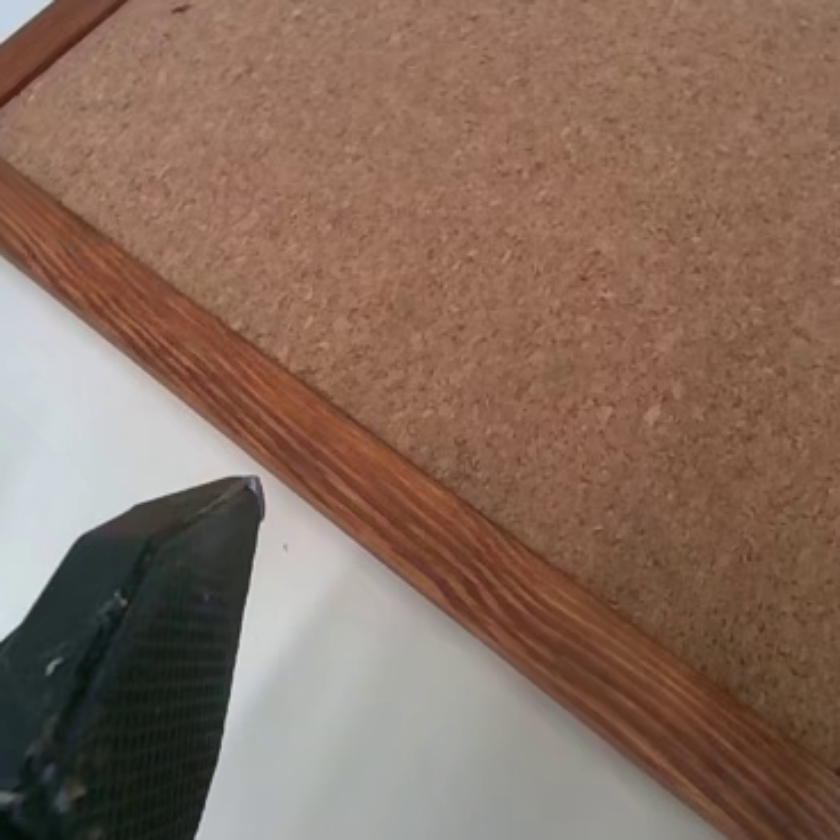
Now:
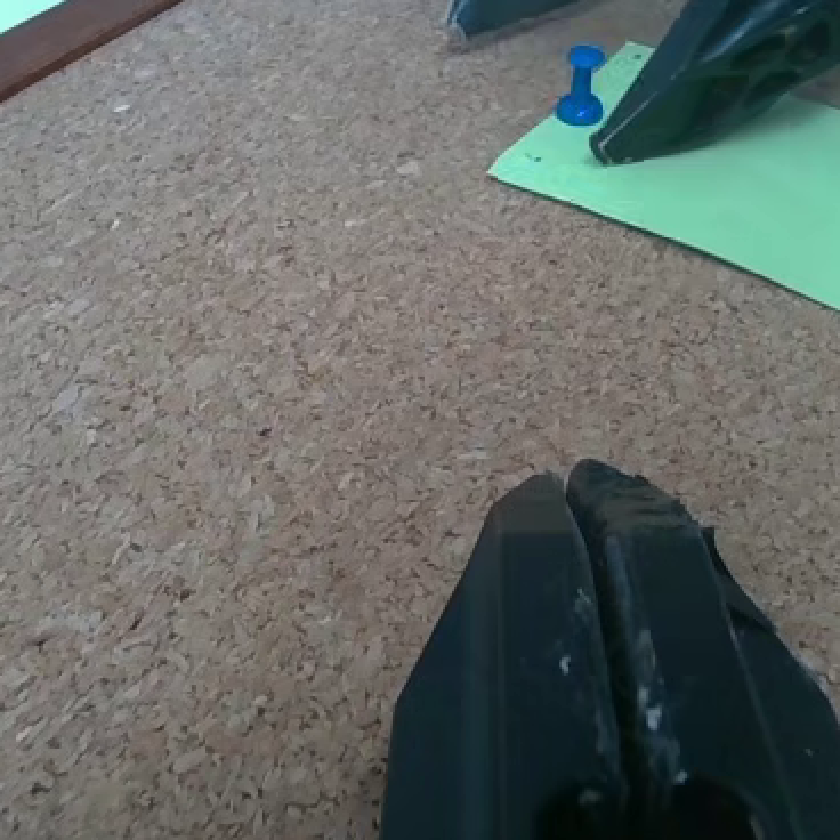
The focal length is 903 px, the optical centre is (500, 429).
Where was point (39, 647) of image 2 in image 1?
[472, 21]
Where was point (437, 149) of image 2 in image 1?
out of view
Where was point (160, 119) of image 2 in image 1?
out of view
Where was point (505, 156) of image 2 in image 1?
out of view
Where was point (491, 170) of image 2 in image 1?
out of view
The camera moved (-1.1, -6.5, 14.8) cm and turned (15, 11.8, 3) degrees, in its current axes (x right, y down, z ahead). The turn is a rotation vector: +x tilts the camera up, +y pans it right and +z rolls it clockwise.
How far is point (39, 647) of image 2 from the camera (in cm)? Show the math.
In image 1: (472, 21)
Lens distortion: small
With the camera's turn undone = (472, 21) rotated by (-15, -11.8, -3) degrees = (276, 281)
Parallax in y = 281 - 647 = -366 px
Pixels from centre = 281 - 429 = -148 px
Depth = (focal length * move down - pixels from centre * move ahead) / parallax = (903 * (-6.5) - (-148) * 14.8) / (-366) = (-5869.5 - (-2190.4)) / (-366) = -3679.1 / (-366) = 10.1 cm
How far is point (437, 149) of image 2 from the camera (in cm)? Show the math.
In image 1: out of view, so can't triangulate
Depth: about 15.6 cm
